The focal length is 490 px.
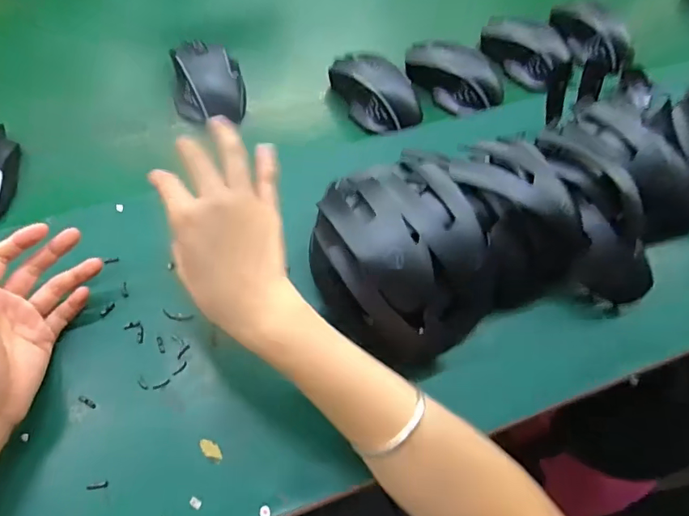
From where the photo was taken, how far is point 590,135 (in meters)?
0.478

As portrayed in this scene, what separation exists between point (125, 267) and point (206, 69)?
233 mm

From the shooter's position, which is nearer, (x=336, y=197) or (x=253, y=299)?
(x=253, y=299)

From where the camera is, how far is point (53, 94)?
0.591 metres

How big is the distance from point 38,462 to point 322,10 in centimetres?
61.7

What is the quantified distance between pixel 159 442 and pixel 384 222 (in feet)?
0.744

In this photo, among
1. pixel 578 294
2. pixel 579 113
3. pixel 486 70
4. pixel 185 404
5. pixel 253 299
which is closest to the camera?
pixel 253 299

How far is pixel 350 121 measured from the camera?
542mm

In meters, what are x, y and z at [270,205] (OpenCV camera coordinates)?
(-0.052, -0.035, 0.334)

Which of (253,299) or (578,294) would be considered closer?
(253,299)

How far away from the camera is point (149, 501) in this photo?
0.312 metres

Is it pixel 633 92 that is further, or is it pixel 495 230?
pixel 633 92

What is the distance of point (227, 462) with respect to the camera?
1.098 feet

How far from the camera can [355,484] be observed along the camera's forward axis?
333 millimetres

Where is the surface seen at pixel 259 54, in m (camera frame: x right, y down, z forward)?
(-0.116, -0.268, 0.662)

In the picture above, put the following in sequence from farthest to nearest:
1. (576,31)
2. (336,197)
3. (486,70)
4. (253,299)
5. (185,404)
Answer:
(576,31) > (486,70) > (336,197) > (185,404) > (253,299)

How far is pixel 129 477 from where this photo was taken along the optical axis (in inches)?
12.56

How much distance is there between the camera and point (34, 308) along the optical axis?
341 millimetres

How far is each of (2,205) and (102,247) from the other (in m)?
0.106

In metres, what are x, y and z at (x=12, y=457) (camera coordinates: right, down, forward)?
(-0.233, 0.140, 0.314)

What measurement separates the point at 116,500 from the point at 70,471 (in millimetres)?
39

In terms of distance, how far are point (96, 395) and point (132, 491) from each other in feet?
0.249

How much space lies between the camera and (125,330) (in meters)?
0.372
